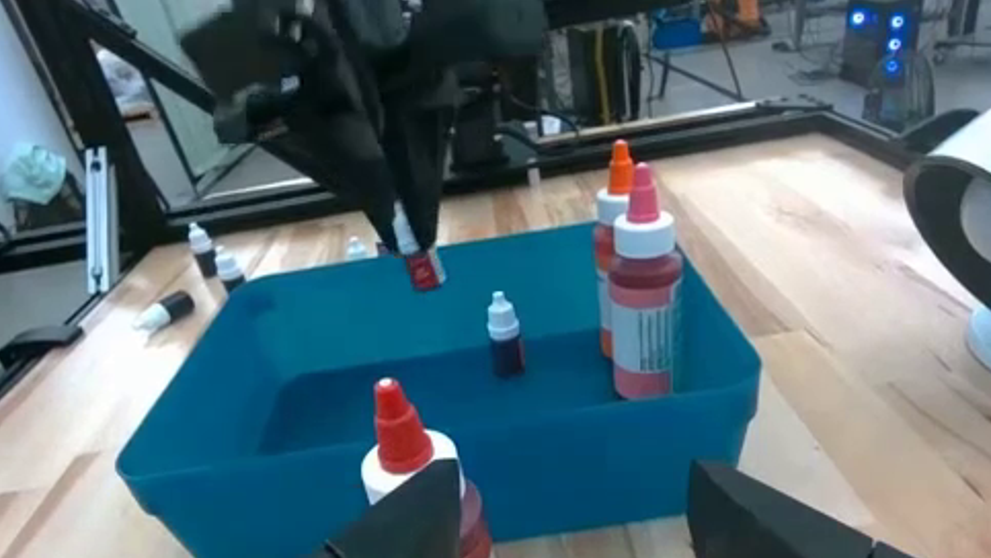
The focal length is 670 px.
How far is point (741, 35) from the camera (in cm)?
403.1
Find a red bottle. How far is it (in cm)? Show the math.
Location: (643, 273)
Edge pixels: (610, 282), (680, 282)
Size in pixels = 680 - 610 = 70 px
Real size ~ 3.2 cm
Distance = focal length * real size / size in pixels = 670 * 3.2 / 70 = 30.6 cm
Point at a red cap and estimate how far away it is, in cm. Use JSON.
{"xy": [401, 435], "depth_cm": 16.9}
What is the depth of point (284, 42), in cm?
26.0
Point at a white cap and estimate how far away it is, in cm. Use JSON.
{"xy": [501, 321], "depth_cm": 37.3}
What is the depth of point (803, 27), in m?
3.79
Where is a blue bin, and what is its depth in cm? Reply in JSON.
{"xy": [273, 366], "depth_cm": 41.6}
